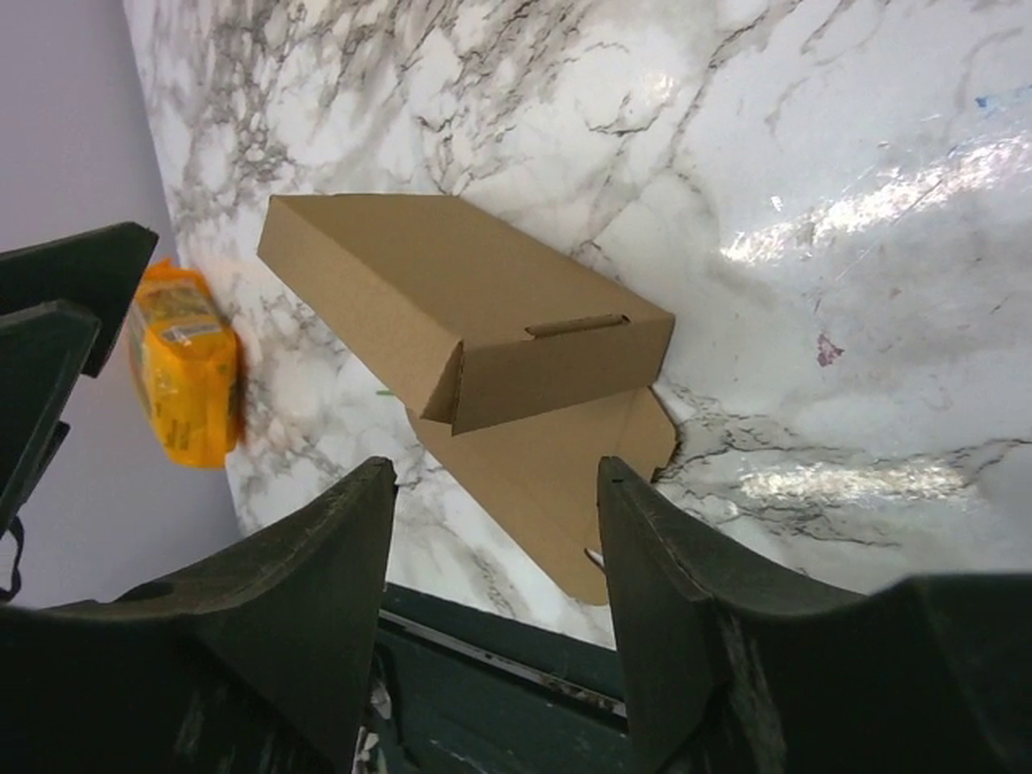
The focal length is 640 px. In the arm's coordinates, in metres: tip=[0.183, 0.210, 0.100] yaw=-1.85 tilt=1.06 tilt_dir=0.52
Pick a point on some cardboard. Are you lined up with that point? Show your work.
Cardboard: pixel (486, 329)
Spot straight below the gripper: (713, 413)
Gap right in the image ≈ -0.017 m
Gap up in the image ≈ 0.031 m
Image right, in the arm's axes = (cos(yaw), sin(yaw)) = (cos(-1.85), sin(-1.85)) = (-0.276, -0.961)
Image up, in the arm's axes = (-sin(yaw), cos(yaw)) = (0.961, -0.276)
Move = gap right * image right + gap up * image up = -0.017 * (-0.276, -0.961) + 0.031 * (0.961, -0.276) = (0.034, 0.008) m
Goal = tip + move = (0.183, 0.210) + (0.034, 0.008) = (0.217, 0.218) m
Length of the move = sqrt(0.034^2 + 0.008^2) = 0.035 m
Lined up (within 0.02 m)? 0.035 >= 0.02, so no
